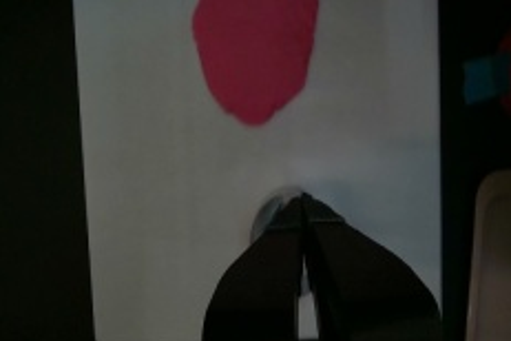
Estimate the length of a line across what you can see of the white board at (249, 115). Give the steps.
Physical span ≈ 25.8 cm
Opposite edges: (82, 119), (436, 112)
Span in pixels = √((436 - 82)² + (119 - 112)²) = 354 px
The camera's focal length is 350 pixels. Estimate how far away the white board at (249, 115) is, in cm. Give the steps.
Depth = focal length × physical span / span in pixels = 350 × 25.8 / 354 = 25.5 cm
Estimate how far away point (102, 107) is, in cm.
25.3
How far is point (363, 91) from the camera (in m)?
0.249
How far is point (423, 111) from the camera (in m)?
0.248
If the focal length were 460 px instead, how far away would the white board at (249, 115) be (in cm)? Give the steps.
Depth = focal length × physical span / span in pixels = 460 × 25.8 / 354 = 33.5 cm
